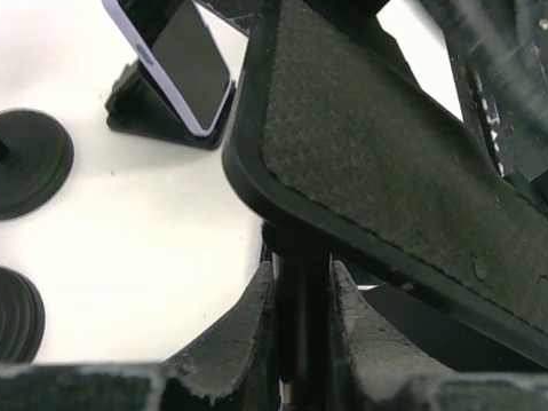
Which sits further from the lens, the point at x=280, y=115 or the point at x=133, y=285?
the point at x=133, y=285
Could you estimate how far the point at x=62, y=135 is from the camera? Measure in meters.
0.475 metres
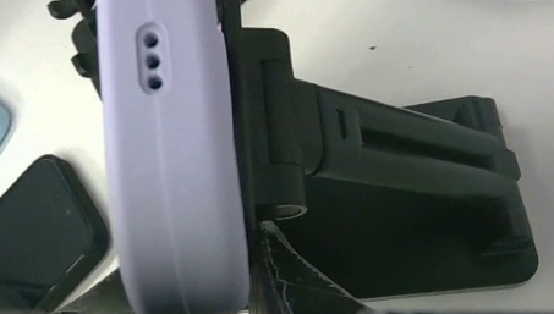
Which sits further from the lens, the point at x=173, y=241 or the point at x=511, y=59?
the point at x=511, y=59
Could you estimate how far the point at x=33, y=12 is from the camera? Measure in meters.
0.344 metres
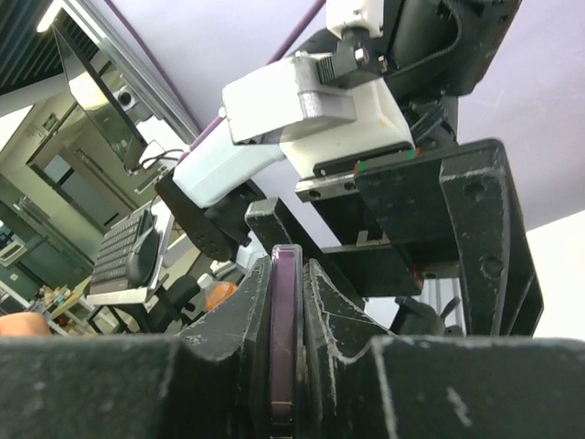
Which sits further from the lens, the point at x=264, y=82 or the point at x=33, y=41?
the point at x=33, y=41
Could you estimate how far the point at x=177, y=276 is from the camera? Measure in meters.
3.478 metres
